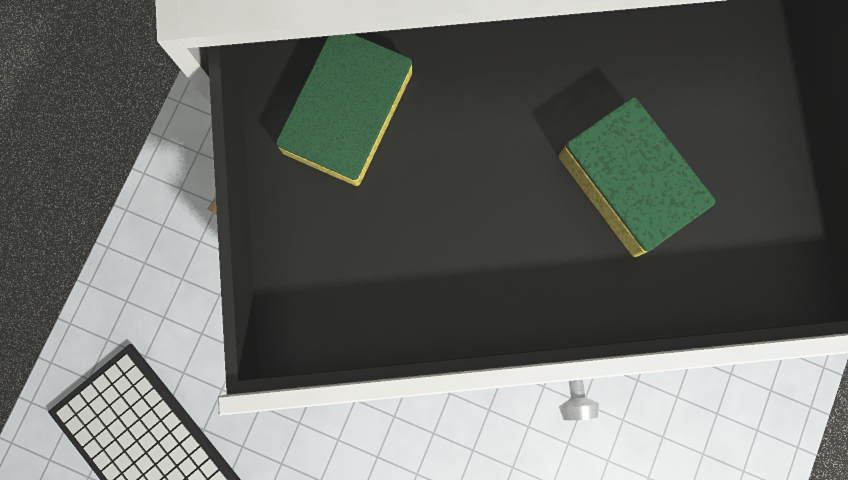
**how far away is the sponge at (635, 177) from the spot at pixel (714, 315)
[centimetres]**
That's roughly 12.3cm.

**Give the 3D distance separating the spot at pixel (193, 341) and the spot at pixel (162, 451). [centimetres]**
Just about 14.0cm.

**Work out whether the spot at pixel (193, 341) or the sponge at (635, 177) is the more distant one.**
The spot at pixel (193, 341) is farther.

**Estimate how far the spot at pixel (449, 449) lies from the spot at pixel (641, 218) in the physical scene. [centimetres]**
The distance is about 51.2cm.

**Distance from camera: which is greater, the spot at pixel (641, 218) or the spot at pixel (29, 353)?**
Farther: the spot at pixel (29, 353)

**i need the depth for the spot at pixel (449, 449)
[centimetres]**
93.1cm or so.

